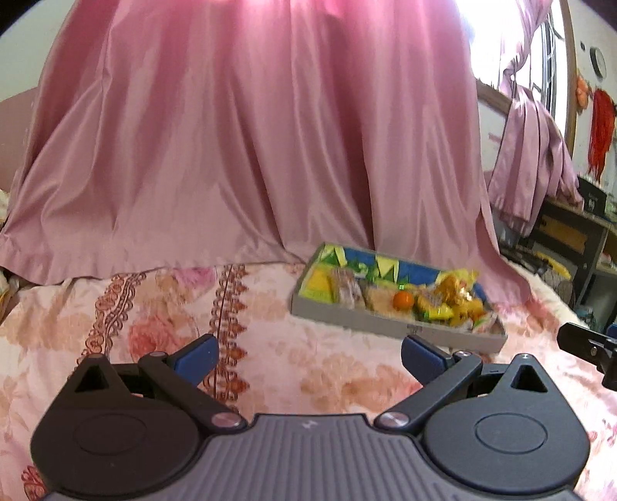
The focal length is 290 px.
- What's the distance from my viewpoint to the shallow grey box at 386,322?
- 39.1 cm
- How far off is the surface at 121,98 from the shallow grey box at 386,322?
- 59.9 cm
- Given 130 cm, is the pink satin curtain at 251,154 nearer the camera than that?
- Yes
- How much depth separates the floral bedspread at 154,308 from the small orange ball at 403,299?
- 7.2 cm
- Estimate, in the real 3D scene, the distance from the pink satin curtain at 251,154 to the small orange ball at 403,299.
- 39.7 cm
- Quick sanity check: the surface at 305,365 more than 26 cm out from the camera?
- Yes
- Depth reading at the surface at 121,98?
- 37.2 cm
